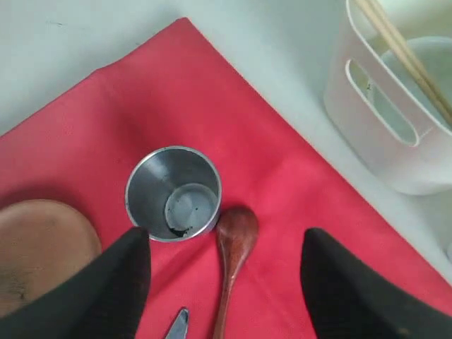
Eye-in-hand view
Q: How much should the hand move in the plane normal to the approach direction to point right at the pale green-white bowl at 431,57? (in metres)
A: Move the gripper 0.197 metres to the right and 0.044 metres up.
